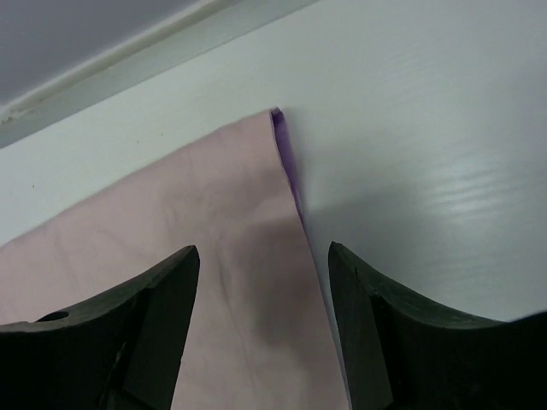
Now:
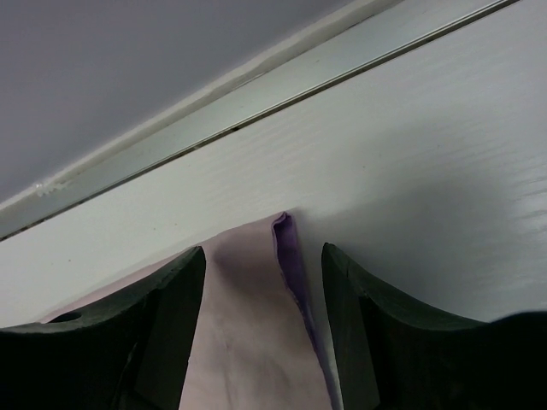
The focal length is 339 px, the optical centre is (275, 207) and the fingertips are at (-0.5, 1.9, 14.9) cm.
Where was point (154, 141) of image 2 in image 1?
[133, 61]
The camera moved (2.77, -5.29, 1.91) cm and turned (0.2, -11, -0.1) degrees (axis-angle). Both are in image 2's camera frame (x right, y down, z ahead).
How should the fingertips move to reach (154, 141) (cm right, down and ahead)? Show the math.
Match in image 1: (133, 61)
Lens distortion: small
Corrected for the turn = (133, 61) rotated by (-0.2, 11, 0.1) degrees = (205, 71)
Shift in y = 71 − 141 = -70 px
Pixels from centre = 71 − 207 = -136 px
Depth = (focal length × move down − pixels from centre × move ahead) / shift = (339 × (-5.29) − (-136) × 1.91) / (-70) = (-1793.31 − (-259.76)) / (-70) = -1533.55 / (-70) = 21.9 cm
Right of the camera = (x − centre x) × depth / focal length = (154 − 275) × 21.9 / 339 = -7.8 cm
Down from the camera = (y − centre y) × depth / focal length = (141 − 207) × 21.9 / 339 = -4.3 cm
From the fingertips = (right, down, depth) − fingertips = (-7.8, -4.3, 21.9) − (-0.5, 1.9, 14.9) = (-7.3, -6.2, 7.0) cm
If I closed now, would that point be between the fingertips? no
